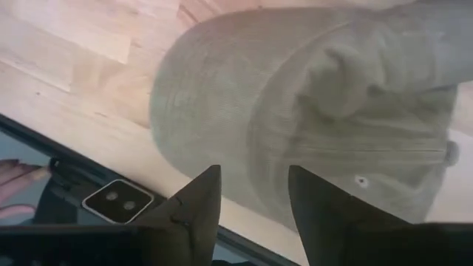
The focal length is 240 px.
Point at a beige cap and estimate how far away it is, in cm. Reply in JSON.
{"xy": [318, 96], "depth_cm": 11.9}
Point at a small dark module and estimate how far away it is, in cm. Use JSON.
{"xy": [118, 199], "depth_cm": 20.1}
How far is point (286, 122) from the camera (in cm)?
12.3
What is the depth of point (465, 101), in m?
0.149
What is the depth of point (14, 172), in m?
0.261
